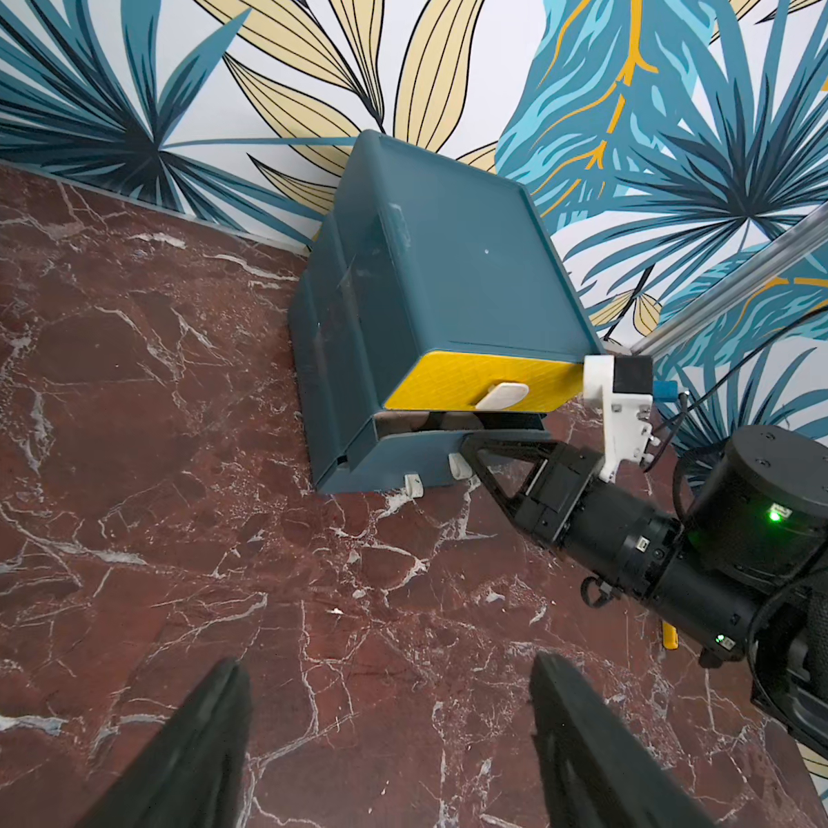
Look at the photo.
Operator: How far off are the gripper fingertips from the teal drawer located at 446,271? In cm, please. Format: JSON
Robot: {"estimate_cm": 29.5}
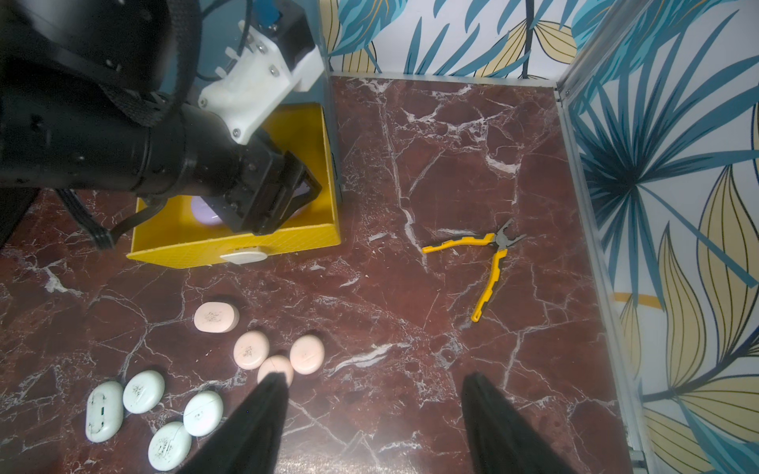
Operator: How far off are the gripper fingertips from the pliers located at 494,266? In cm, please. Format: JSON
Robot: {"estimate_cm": 38.8}
